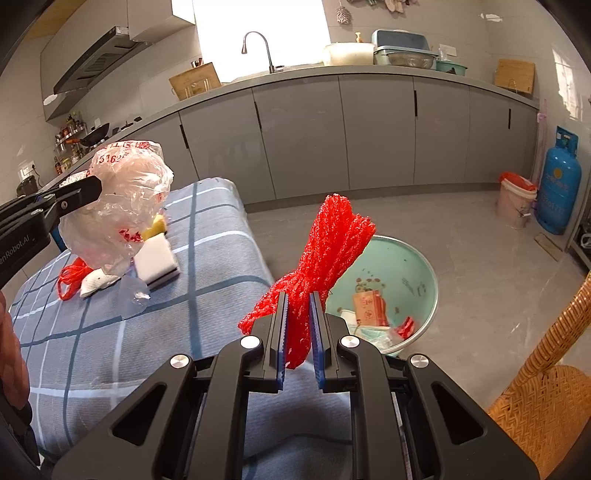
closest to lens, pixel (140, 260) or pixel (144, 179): pixel (144, 179)
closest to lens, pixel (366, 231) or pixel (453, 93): pixel (366, 231)
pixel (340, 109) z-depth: 97.8 cm
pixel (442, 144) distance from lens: 103.5 cm
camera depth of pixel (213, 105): 96.1 cm
